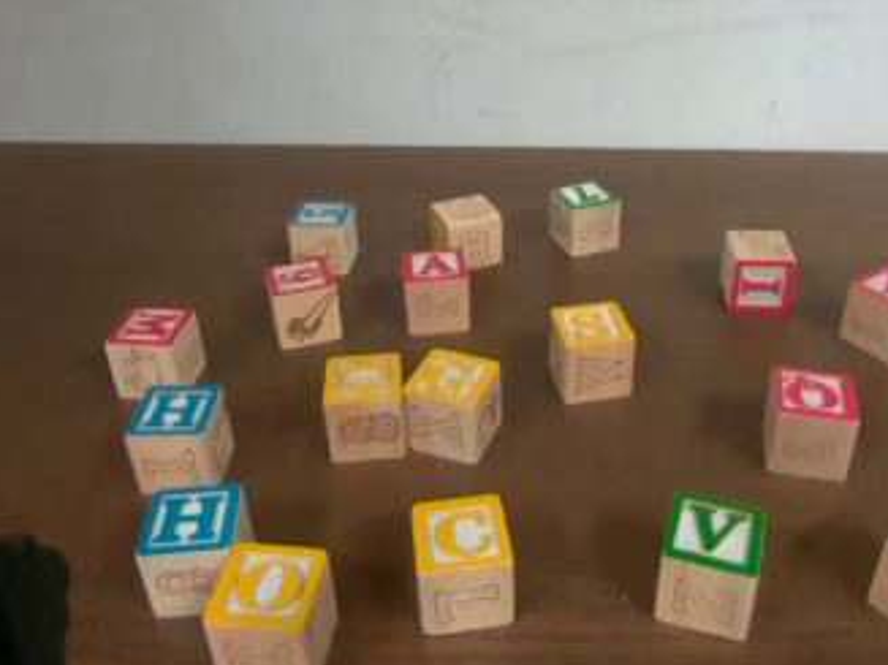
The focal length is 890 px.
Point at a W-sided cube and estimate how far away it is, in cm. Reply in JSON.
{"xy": [712, 538], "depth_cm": 28.0}
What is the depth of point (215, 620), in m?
0.257
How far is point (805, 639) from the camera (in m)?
0.281
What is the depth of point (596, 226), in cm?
48.9
